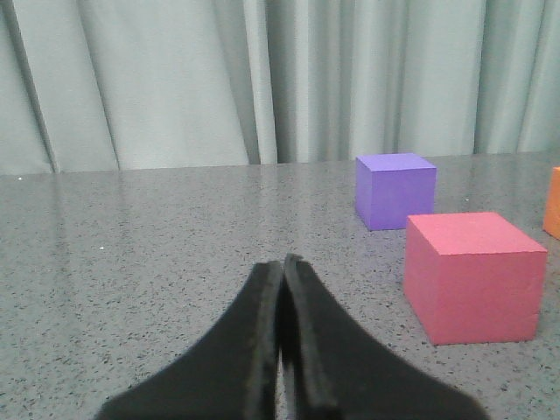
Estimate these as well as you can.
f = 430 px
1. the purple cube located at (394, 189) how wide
7.8 cm
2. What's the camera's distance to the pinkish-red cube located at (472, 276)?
23.7 cm
